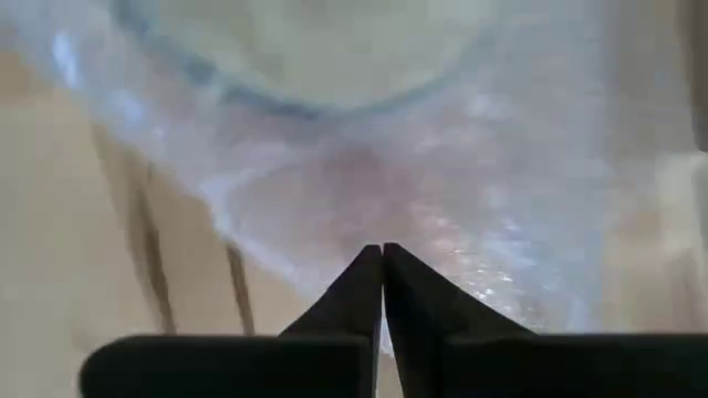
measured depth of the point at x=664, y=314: 0.235 m.
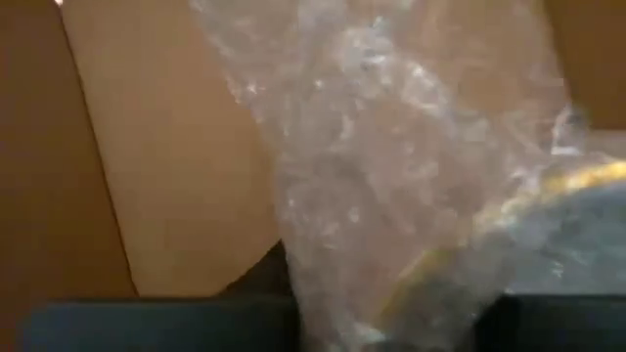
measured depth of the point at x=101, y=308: 0.033 m.
